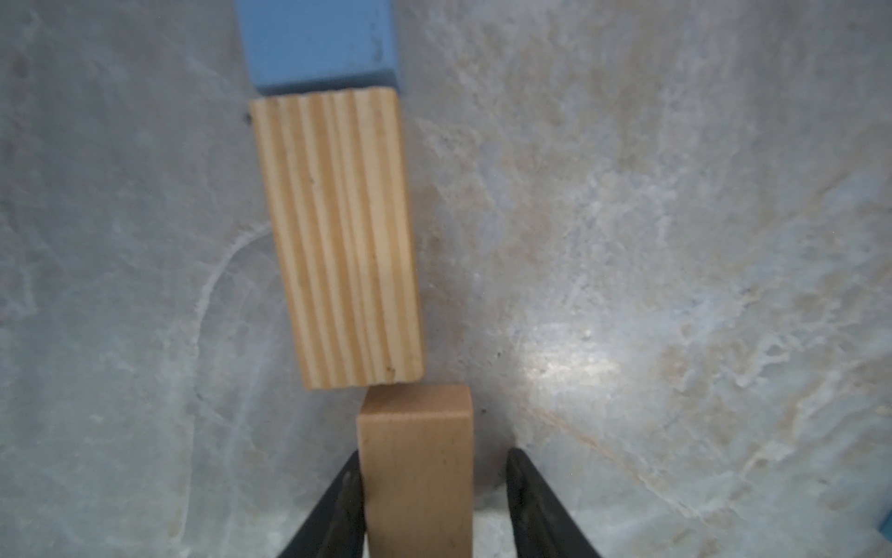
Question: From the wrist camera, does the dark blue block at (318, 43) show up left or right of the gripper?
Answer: Left.

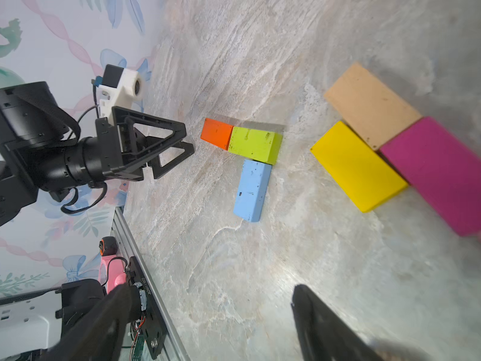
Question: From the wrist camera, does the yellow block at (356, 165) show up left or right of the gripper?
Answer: Right.

